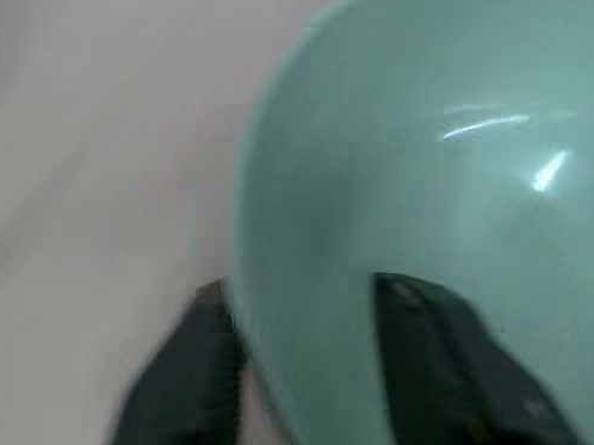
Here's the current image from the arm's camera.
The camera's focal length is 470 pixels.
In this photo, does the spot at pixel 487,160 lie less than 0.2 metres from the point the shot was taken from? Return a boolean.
true
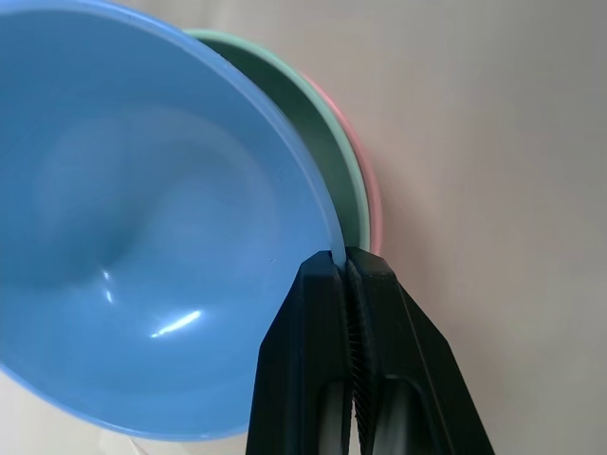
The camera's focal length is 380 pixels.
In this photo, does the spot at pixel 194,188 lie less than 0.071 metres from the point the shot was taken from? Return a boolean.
false
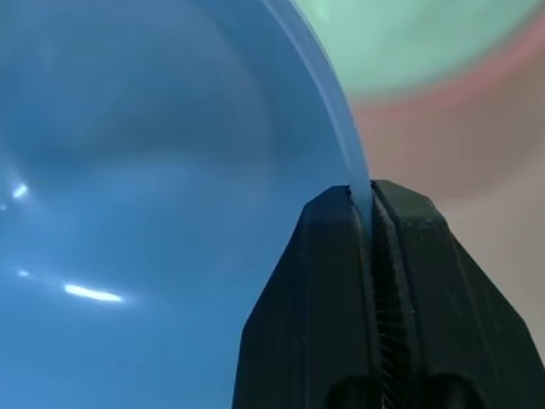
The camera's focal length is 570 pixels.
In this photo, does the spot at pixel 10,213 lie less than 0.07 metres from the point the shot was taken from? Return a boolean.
false
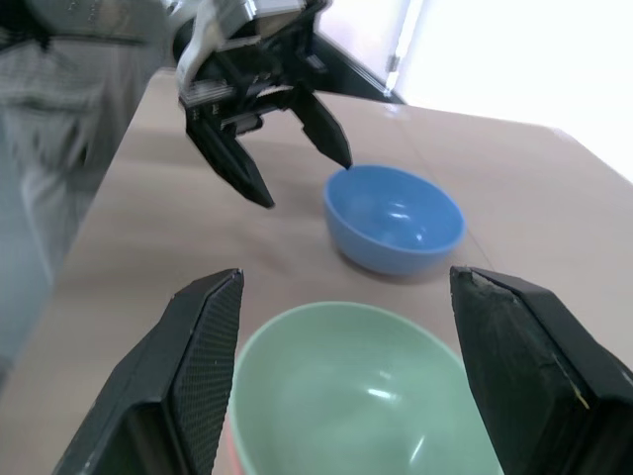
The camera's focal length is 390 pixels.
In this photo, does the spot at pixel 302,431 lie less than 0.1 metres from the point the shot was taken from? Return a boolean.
false
